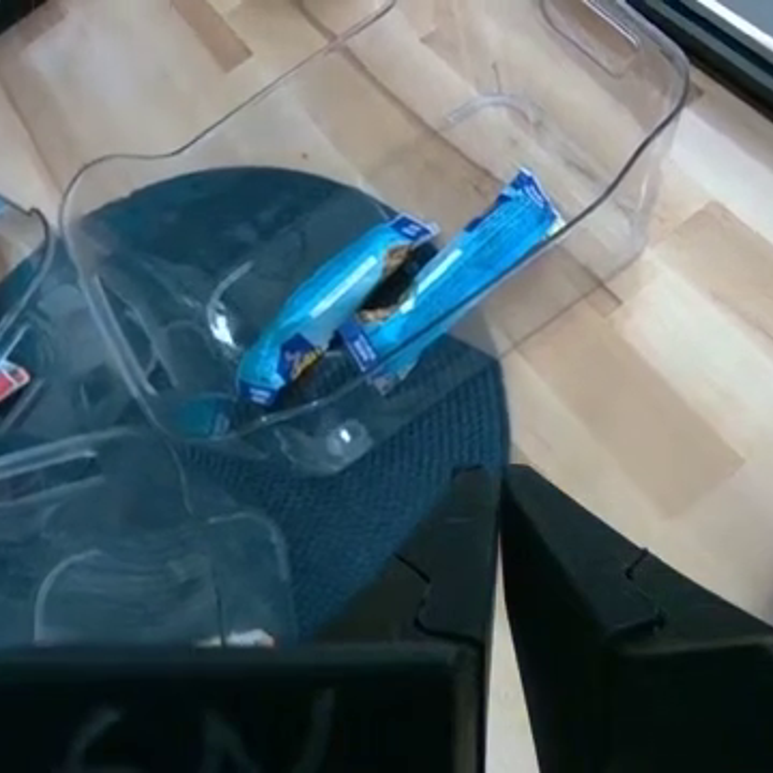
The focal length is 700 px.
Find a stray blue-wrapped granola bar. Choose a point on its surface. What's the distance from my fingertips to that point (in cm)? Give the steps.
Where the fingertips would meet: pixel (509, 502), depth ≈ 10.9 cm
Stray blue-wrapped granola bar: pixel (391, 331), depth ≈ 34.7 cm
Forward = object depth − fingertip depth = 34.7 − 10.9 = 23.8 cm
Right of the fingertips ≈ -3.5 cm
Down from the fingertips ≈ -4.4 cm
Straight-line distance = √(forward² + right² + down²) = √(23.8² + (-3.5)² + (-4.4)²) = 24.5 cm
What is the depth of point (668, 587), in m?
0.068
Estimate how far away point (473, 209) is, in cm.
39.6
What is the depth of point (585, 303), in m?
0.359
